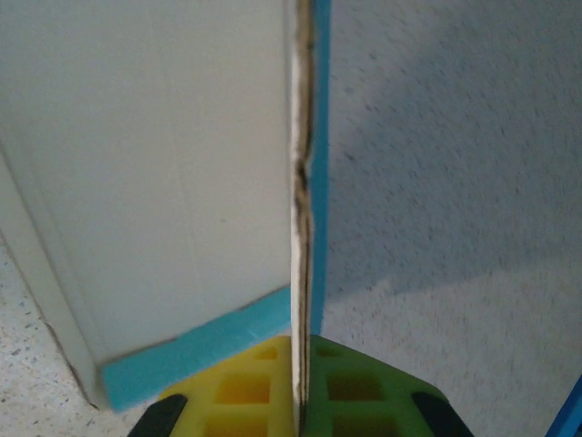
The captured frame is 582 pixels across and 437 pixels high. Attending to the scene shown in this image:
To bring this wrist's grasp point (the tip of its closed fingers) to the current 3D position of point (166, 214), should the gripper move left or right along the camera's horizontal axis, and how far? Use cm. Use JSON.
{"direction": "left", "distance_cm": 7.8}

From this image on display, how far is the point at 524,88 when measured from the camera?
31.7cm

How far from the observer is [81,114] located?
0.637ft

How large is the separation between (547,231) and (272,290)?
29.3 cm

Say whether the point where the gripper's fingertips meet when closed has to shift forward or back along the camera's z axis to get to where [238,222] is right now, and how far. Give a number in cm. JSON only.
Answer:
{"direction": "forward", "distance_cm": 14.2}

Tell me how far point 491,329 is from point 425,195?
0.159 metres

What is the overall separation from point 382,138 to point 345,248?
3.45 inches

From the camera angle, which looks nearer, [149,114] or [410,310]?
[149,114]

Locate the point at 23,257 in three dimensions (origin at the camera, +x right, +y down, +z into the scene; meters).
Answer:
(-0.147, 0.019, 0.192)

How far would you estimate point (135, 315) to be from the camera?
0.218m

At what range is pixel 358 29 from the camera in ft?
0.819

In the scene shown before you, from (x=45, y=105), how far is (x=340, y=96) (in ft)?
0.588

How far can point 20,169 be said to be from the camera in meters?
0.187

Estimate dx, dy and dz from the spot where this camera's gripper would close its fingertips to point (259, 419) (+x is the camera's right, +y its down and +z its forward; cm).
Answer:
(-0.7, -0.2, -3.4)

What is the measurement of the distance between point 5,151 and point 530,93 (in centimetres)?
39.9

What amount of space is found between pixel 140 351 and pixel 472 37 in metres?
0.342

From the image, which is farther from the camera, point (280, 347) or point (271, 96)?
point (271, 96)

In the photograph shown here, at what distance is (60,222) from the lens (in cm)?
19.7

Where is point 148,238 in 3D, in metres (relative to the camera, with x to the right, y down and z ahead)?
(-0.087, 0.010, 0.215)

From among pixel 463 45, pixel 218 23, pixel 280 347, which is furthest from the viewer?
pixel 463 45

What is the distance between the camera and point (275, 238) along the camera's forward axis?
246mm

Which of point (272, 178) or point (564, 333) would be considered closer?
point (272, 178)

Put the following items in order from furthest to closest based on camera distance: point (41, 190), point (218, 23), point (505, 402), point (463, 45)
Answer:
point (505, 402)
point (463, 45)
point (218, 23)
point (41, 190)

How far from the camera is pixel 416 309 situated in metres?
0.302

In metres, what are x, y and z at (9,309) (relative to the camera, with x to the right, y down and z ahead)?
(-0.155, 0.048, 0.193)

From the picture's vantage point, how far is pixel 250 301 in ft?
0.804

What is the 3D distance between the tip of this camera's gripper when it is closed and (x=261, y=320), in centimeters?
16.2
